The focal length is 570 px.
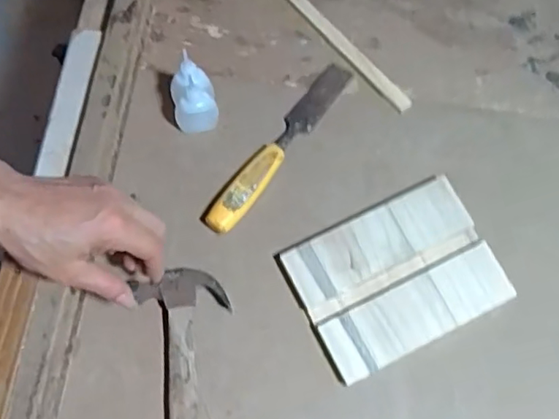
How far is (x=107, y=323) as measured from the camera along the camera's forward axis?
1.841ft

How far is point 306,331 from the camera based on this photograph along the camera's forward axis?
1.873 feet

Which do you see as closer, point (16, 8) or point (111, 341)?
point (111, 341)

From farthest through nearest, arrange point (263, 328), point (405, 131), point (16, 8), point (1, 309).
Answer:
1. point (16, 8)
2. point (405, 131)
3. point (263, 328)
4. point (1, 309)

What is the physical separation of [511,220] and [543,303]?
0.299 feet

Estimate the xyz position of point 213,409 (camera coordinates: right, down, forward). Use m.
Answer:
(-0.062, 0.189, 0.540)

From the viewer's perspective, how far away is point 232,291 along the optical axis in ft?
1.895

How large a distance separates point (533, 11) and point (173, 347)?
57.9 centimetres

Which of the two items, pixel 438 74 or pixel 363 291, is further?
pixel 438 74

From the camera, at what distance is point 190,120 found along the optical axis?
24.47 inches

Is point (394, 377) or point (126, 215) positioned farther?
point (394, 377)

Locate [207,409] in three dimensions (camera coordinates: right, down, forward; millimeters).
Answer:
(-68, 188, 539)

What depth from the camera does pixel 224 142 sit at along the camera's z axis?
62.7cm

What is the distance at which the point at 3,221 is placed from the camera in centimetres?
41.9

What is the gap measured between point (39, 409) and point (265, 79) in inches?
16.37

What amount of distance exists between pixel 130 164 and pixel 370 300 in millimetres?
291

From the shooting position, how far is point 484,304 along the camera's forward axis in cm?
56.8

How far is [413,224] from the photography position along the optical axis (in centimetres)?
59.3

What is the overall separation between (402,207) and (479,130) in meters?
0.141

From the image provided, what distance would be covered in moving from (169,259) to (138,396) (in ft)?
0.443

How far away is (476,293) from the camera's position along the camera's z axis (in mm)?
572

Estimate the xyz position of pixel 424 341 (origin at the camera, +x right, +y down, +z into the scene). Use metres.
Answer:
(0.140, 0.128, 0.558)

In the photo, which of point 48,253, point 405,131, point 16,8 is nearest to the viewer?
point 48,253
